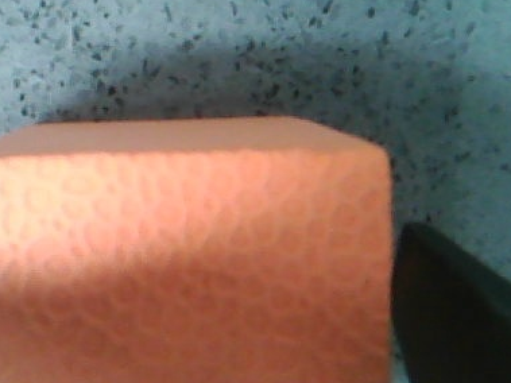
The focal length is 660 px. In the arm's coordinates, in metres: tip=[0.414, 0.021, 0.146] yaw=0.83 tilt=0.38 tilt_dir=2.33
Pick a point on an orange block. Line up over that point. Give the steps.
Orange block: pixel (162, 279)
Where the gripper would land: (194, 281)
Offset right in the image ~ -0.005 m
Offset up in the image ~ 0.007 m
Image right, in the arm's axes = (cos(yaw), sin(yaw)) = (cos(0.83), sin(0.83)) = (0.675, 0.738)
Image up, in the arm's axes = (-sin(yaw), cos(yaw)) = (-0.738, 0.675)
Move = offset right * image right + offset up * image up = -0.005 * (0.675, 0.738) + 0.007 * (-0.738, 0.675) = (-0.009, 0.001) m
Goal = tip + move = (0.414, 0.021) + (-0.009, 0.001) = (0.405, 0.022) m
Distance to move = sqrt((-0.009)**2 + 0.001**2) = 0.009 m
Lined up already (within 0.02 m)? 0.009 < 0.02, so yes
